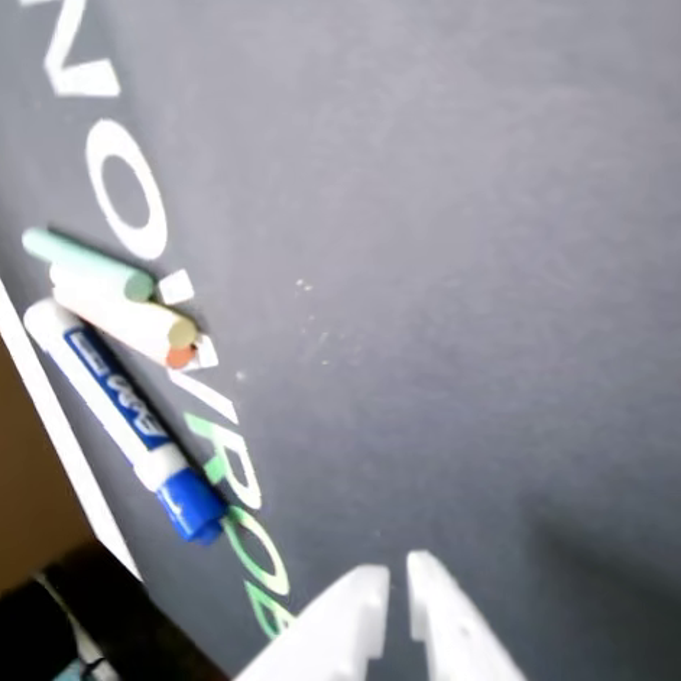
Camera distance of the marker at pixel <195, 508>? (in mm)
Its depth is about 185 millimeters.

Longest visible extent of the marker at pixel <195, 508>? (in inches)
I make the marker at pixel <195, 508> about 4.7 inches.

